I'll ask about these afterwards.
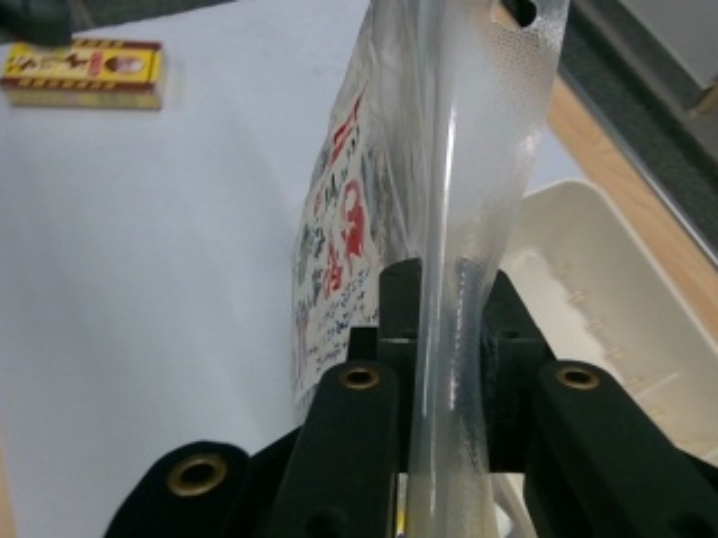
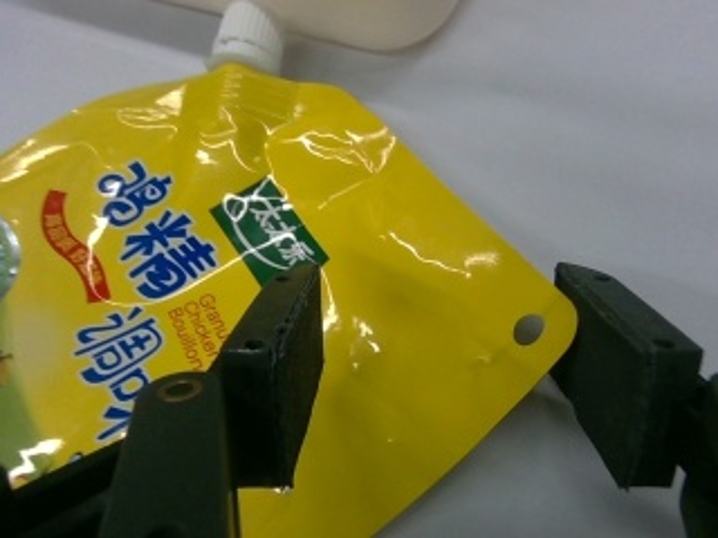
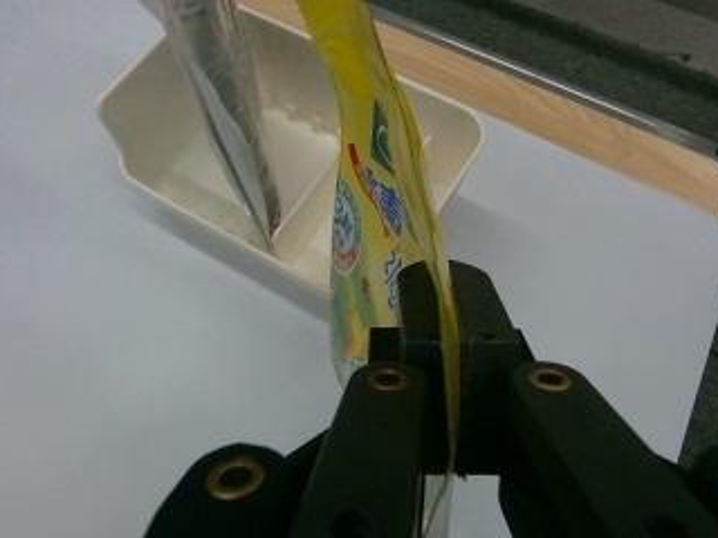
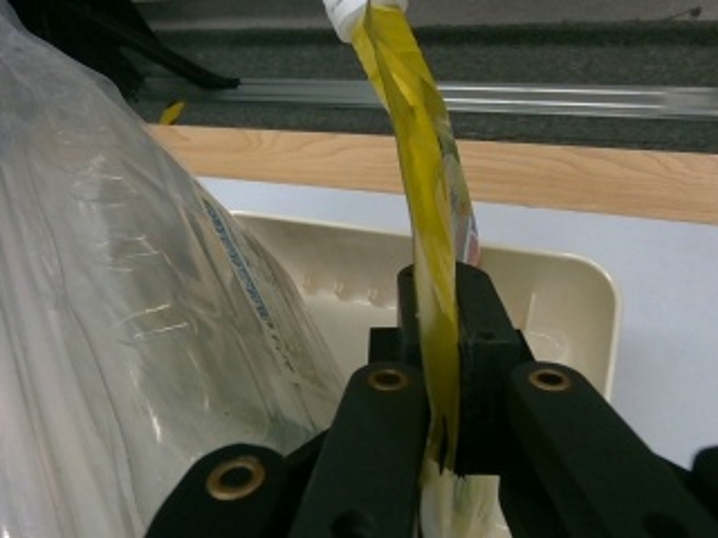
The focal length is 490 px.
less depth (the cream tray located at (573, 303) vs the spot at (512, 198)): the cream tray located at (573, 303)
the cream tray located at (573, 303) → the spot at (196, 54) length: 1585 millimetres
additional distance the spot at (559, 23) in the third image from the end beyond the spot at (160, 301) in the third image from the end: 23 millimetres
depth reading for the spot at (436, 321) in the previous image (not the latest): 85 millimetres
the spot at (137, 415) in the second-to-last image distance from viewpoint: 338 millimetres
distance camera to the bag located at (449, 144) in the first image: 96 millimetres
